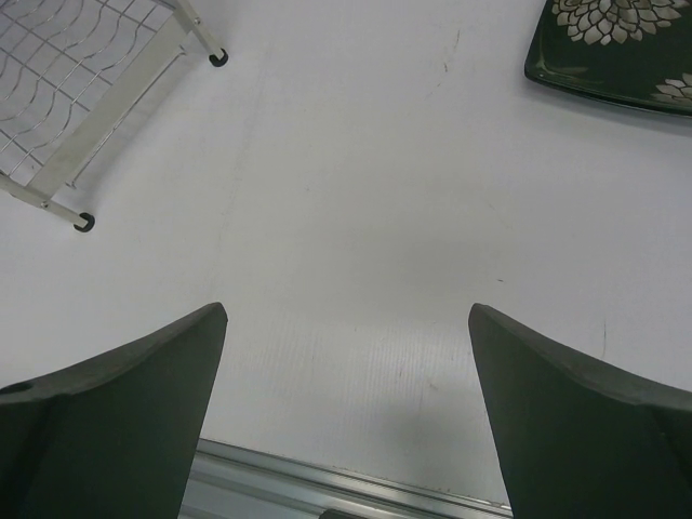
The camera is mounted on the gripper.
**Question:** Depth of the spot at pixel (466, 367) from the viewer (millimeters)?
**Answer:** It's about 362 mm away.

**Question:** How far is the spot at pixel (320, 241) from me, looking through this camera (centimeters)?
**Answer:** Depth: 42.5 cm.

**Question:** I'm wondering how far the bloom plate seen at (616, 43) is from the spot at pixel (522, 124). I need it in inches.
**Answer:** Around 4.5 in, point to point.

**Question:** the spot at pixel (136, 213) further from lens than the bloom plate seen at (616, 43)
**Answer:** Yes

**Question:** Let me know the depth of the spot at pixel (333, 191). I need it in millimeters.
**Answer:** Somewhere near 438 mm.

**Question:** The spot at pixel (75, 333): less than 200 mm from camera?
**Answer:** No

